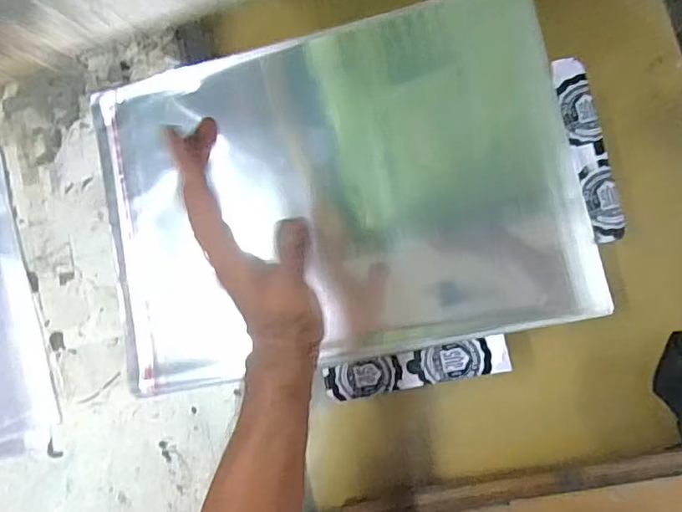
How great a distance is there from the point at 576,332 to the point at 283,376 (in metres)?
0.292

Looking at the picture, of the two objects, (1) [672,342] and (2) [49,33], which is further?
(1) [672,342]

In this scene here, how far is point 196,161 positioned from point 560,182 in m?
0.300

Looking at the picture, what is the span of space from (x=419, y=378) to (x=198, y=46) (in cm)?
37.9

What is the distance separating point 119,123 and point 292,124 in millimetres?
203

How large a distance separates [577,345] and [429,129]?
1.073ft

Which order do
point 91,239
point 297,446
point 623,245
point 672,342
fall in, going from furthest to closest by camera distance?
point 91,239
point 623,245
point 672,342
point 297,446

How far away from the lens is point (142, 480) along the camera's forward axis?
516 millimetres

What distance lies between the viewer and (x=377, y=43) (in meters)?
0.639

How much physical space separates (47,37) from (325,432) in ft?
1.474

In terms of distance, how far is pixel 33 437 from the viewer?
541mm

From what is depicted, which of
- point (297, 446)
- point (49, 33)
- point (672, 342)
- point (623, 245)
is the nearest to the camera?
point (49, 33)

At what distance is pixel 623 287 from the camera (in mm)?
491

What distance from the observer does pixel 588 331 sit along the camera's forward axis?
0.494 meters

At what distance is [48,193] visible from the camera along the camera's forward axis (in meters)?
0.559

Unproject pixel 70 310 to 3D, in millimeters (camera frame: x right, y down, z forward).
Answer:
(-265, 54, 542)

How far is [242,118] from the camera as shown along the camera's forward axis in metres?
0.635

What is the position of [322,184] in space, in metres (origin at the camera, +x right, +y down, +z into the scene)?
(-0.024, -0.091, 0.703)

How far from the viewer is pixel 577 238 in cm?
45.8

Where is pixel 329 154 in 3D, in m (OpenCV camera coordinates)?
(-0.014, -0.127, 0.692)

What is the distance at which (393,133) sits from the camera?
695 millimetres

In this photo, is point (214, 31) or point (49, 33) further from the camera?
point (214, 31)

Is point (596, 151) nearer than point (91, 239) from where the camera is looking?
Yes
